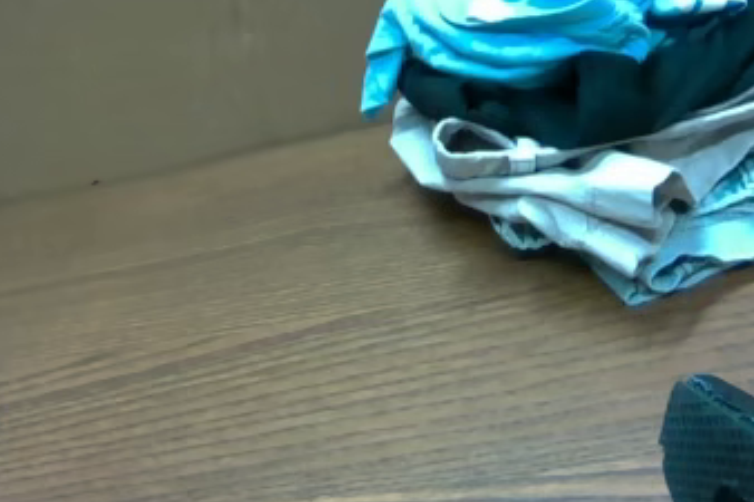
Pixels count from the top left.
**Question:** Tell me which way, left or right, the TCP should go for the black garment @ (610, 101).
**Answer:** right

**Question:** Tell me whether the jaws would still fall short of the black garment @ (610, 101) once pushed 20 cm along their axis.
**Answer:** yes

